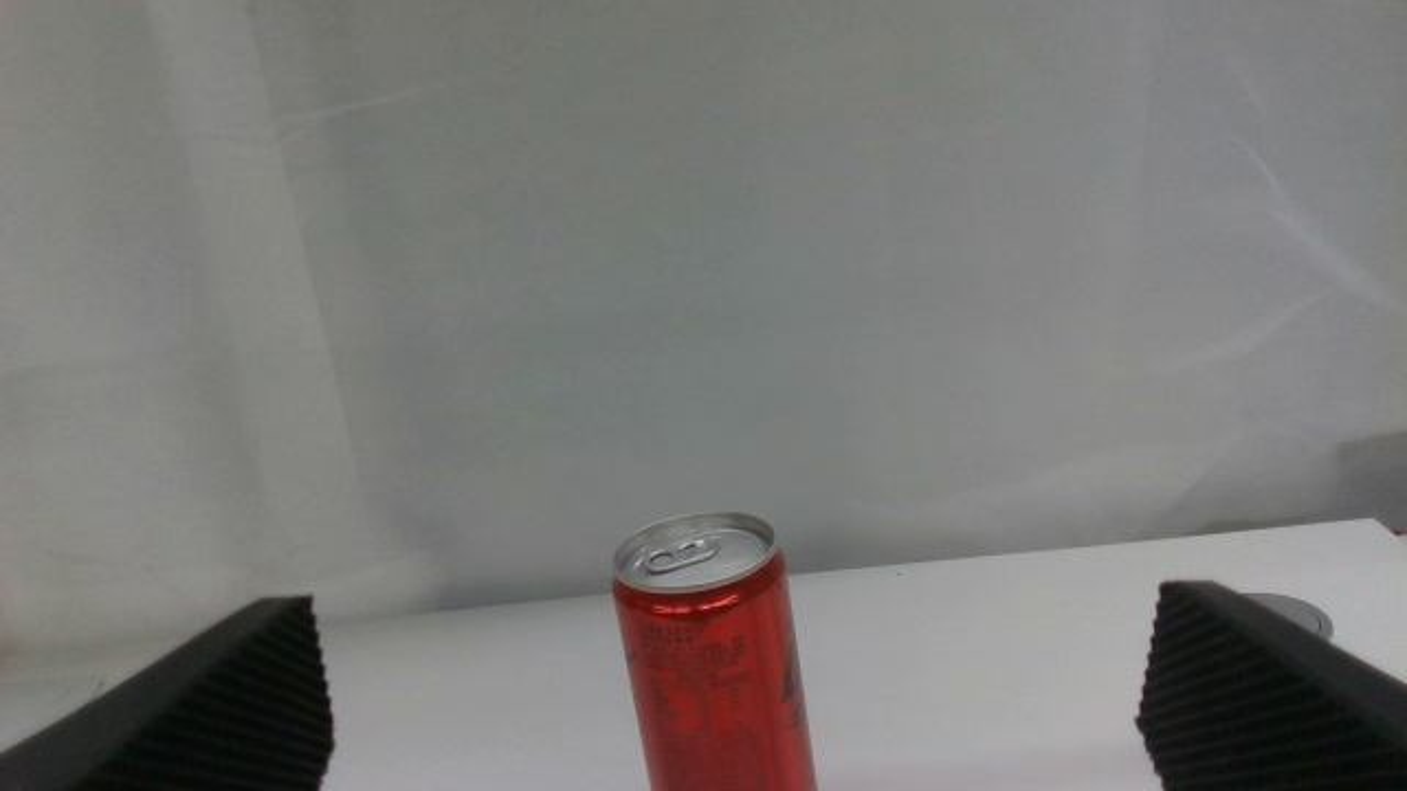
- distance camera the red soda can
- Depth: 28.8 cm.
